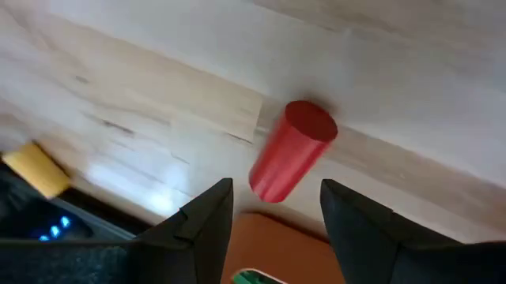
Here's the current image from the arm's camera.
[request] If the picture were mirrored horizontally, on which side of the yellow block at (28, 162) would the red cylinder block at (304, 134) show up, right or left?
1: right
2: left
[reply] 2
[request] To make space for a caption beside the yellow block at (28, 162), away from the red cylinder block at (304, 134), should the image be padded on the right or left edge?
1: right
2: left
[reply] 2
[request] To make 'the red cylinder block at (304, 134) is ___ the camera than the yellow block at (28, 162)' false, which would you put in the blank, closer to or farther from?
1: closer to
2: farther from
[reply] 2
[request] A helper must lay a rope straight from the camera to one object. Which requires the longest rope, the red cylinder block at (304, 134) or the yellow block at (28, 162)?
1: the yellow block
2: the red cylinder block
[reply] 1
